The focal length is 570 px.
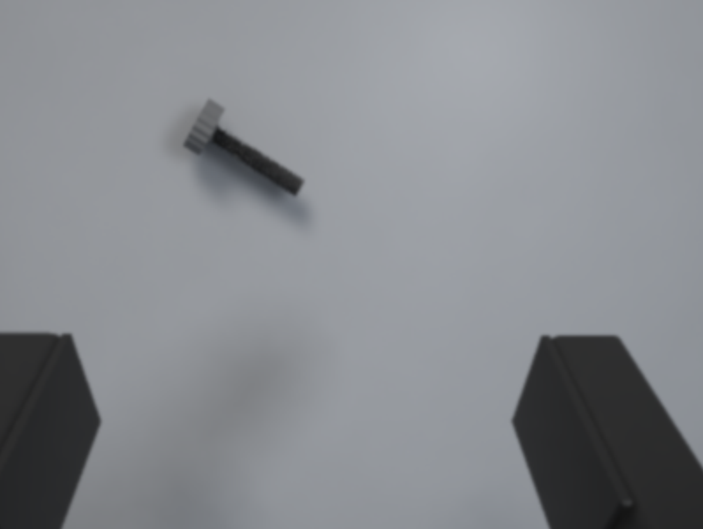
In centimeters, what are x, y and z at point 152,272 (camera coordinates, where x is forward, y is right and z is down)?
(14.0, -5.0, 0.2)

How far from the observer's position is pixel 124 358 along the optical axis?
0.468ft

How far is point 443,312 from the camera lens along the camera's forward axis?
0.530ft

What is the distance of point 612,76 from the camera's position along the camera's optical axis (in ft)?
0.520

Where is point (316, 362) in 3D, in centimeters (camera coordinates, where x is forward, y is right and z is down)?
(15.5, -1.0, 2.8)

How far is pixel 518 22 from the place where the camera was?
14.9cm

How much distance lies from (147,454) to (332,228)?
0.080 meters

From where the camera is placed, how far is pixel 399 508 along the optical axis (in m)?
0.172

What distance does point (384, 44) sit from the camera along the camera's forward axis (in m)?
0.143

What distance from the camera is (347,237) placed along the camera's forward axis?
0.493ft

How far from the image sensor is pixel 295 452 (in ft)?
0.524

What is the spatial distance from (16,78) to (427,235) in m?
0.103
